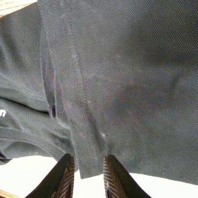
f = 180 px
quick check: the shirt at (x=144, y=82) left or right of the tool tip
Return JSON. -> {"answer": "right"}
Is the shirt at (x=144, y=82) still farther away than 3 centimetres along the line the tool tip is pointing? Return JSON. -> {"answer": true}
